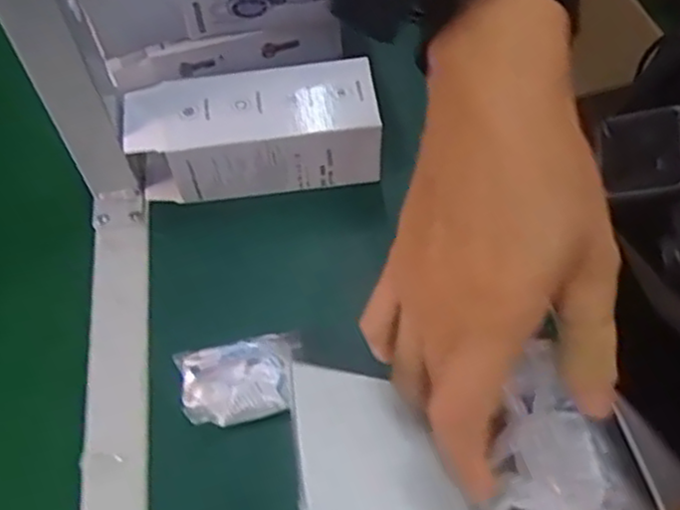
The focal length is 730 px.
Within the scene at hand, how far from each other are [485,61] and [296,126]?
28.2cm

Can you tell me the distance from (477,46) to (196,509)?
1.160 feet

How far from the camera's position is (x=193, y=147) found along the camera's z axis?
0.521 meters

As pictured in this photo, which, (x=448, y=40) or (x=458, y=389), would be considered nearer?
(x=458, y=389)

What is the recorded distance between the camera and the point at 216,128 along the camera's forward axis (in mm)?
524

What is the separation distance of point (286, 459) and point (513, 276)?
29.0cm

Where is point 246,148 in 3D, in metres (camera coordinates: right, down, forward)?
(-0.068, -0.077, 0.528)

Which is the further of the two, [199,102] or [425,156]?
[199,102]

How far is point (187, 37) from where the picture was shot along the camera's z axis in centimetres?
56.1

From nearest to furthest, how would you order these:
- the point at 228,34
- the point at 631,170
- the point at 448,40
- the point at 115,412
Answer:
the point at 448,40 < the point at 631,170 < the point at 115,412 < the point at 228,34

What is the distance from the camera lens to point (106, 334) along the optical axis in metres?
0.531

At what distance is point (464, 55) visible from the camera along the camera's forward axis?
271 millimetres

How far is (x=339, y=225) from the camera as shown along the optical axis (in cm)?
59.9

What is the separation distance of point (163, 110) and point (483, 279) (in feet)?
1.177

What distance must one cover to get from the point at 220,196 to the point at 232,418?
0.604 ft

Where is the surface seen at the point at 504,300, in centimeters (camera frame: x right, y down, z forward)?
(5.5, 1.5, 24.4)

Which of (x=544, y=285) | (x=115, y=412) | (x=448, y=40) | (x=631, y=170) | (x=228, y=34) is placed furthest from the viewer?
(x=228, y=34)

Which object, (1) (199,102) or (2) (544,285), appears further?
(1) (199,102)

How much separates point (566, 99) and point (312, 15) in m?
0.353

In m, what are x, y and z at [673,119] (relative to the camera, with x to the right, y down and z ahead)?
(0.181, -0.074, 0.394)

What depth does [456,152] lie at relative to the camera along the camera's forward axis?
26.3cm

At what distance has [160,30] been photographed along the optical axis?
0.548m

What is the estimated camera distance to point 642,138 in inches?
15.52
